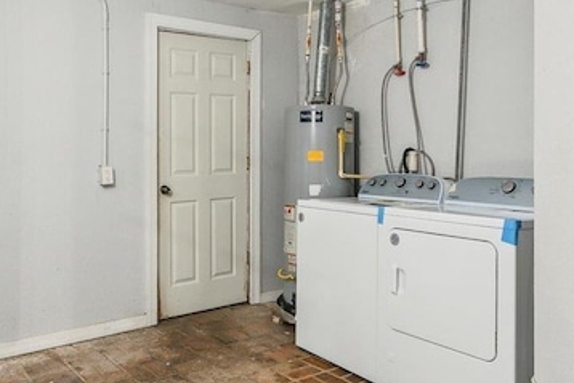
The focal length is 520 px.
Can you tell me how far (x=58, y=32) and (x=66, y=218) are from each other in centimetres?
118

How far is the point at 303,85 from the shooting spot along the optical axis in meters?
4.33

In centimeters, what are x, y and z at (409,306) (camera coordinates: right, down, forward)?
(58, 54, 262)

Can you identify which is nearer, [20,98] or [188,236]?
[20,98]

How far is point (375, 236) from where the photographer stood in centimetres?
278

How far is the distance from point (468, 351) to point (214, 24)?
9.06ft

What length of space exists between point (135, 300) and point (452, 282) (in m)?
2.20

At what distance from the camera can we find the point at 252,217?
4.21 meters

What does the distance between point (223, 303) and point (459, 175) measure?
2025mm

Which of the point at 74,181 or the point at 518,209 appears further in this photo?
the point at 74,181

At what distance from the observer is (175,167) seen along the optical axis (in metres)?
3.81

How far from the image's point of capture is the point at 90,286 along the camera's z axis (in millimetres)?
3460

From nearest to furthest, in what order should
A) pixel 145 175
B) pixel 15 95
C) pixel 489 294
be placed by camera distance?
pixel 489 294
pixel 15 95
pixel 145 175

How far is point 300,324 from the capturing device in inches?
132

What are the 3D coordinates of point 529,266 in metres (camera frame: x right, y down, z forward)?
(1.01, 0.30, 2.26)

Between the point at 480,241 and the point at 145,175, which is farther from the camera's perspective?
the point at 145,175

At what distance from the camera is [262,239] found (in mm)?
4268

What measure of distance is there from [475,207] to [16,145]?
2630mm

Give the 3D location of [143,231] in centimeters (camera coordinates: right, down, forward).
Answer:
(-100, 27, 365)

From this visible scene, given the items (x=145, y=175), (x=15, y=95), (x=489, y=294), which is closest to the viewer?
(x=489, y=294)

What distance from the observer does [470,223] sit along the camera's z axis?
2.33m

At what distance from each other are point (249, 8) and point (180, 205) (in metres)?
1.63

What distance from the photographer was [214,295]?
409 centimetres
